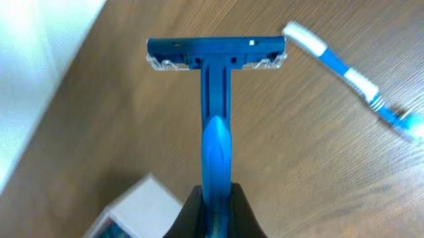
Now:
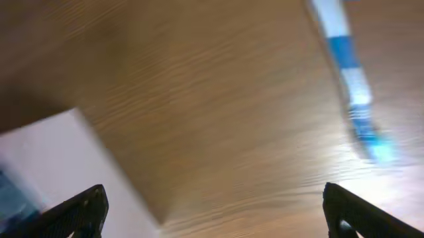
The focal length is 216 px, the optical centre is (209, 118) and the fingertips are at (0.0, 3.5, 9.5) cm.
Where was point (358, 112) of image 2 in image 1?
[377, 104]
